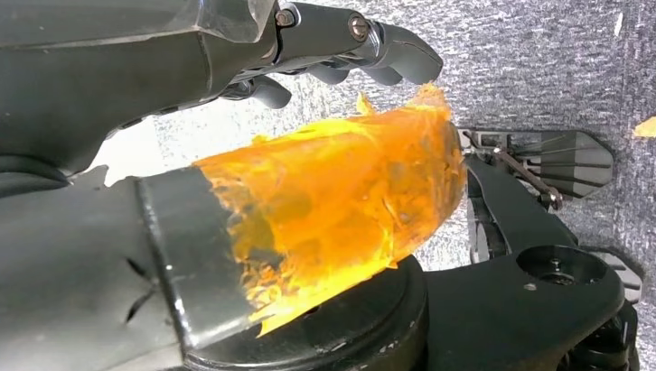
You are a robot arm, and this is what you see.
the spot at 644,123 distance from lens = 17.4 inches
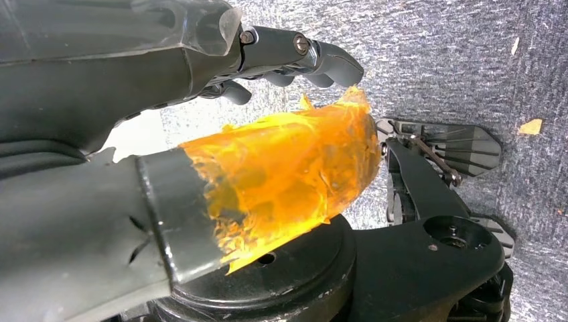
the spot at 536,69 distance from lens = 16.3 inches
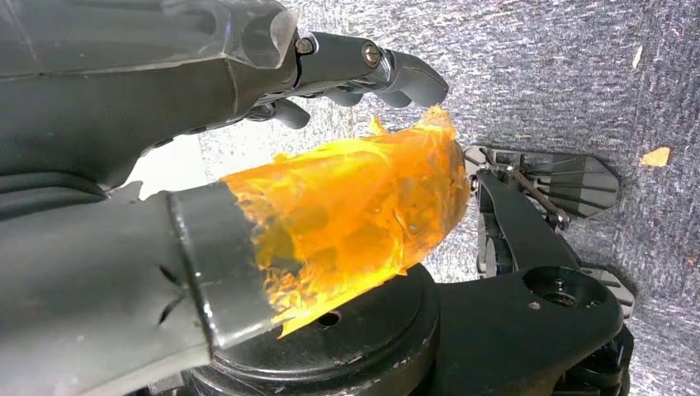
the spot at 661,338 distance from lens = 19.1 inches
